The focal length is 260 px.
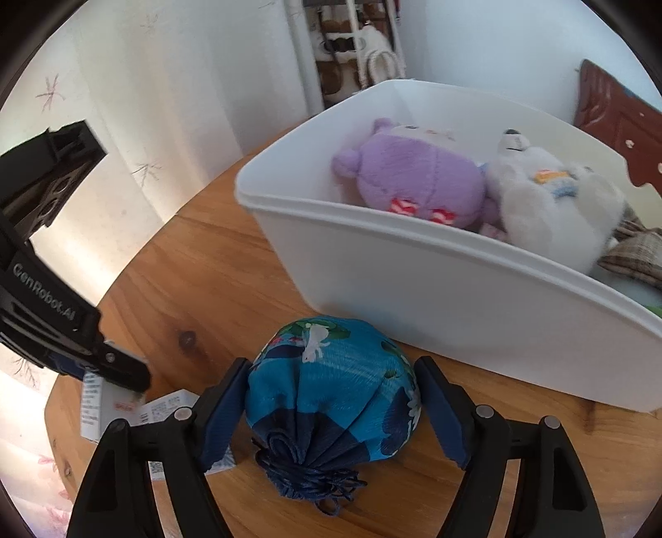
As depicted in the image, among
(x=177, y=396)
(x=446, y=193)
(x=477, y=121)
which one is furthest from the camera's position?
(x=477, y=121)

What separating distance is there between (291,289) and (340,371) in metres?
0.10

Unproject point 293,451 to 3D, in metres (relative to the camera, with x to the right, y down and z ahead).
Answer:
(-0.014, 0.057, 0.078)

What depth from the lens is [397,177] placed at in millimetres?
146

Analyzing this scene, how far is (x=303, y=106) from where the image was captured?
391mm

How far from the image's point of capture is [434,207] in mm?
150

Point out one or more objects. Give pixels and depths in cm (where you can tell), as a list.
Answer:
- blue pouch (331, 389): 8.5 cm
- white plush (555, 194)
- purple plush (413, 177): 14.3 cm

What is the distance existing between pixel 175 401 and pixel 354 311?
113 mm

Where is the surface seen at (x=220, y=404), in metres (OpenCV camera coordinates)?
(-0.039, 0.039, 0.076)

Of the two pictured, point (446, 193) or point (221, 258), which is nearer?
point (446, 193)

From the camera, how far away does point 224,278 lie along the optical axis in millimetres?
193

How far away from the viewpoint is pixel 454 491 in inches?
3.58

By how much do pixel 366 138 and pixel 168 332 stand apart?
0.760 feet

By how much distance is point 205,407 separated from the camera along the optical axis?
7.2cm

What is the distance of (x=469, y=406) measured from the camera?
0.07 metres

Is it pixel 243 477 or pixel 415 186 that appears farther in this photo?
pixel 415 186

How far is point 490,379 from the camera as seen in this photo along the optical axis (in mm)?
122

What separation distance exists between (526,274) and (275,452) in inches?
4.19
